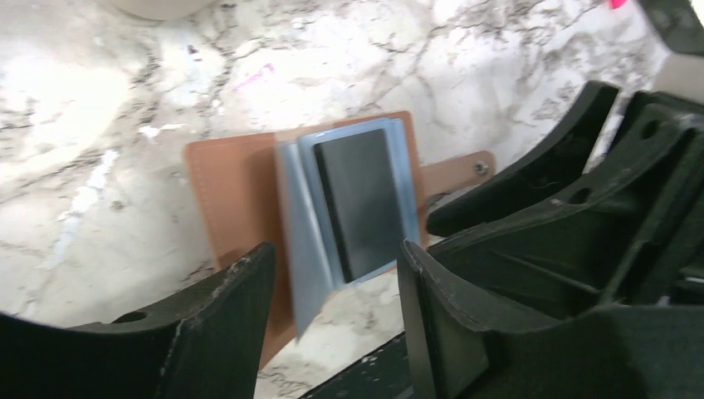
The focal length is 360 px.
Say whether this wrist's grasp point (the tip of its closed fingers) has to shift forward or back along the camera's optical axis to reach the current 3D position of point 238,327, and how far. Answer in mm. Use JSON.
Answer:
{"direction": "back", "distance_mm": 47}

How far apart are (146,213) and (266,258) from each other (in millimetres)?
83

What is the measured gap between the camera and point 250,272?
112 mm

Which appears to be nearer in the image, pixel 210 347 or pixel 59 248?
pixel 210 347

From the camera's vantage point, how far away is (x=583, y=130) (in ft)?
0.611

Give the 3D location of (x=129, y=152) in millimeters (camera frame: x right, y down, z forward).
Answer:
(-108, -24, 170)

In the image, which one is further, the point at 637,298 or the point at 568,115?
the point at 568,115

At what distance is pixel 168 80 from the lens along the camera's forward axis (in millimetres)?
176

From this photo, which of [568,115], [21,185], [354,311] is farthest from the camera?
[354,311]

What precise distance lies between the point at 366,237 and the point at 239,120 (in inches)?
3.94

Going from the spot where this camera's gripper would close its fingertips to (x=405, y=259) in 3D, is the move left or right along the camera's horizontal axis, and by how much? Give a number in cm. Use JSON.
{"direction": "right", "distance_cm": 2.6}

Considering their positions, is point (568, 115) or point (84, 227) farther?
point (568, 115)

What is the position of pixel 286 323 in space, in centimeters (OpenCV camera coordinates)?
(-4.1, 7.2, 21.4)

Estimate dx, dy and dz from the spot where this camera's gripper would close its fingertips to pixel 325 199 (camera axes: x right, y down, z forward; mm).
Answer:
(-10, -21, 60)

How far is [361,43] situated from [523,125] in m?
0.166

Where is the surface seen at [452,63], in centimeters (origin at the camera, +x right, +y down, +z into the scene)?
(7.1, -10.3, 26.3)

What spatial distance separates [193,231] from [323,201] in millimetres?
71

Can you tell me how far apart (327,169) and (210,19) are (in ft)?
0.319

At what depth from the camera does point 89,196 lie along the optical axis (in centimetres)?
16.4

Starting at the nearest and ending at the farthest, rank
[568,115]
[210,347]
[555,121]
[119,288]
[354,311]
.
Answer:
[210,347]
[119,288]
[568,115]
[354,311]
[555,121]

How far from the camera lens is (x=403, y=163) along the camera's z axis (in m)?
0.237

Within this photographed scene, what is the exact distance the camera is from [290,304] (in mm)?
213

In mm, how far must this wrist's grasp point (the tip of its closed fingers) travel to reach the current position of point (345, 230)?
66

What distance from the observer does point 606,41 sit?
35.9 centimetres

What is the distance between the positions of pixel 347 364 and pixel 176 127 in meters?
0.180

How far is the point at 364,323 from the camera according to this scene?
24.5 cm

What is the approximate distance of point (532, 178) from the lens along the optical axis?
0.201 metres
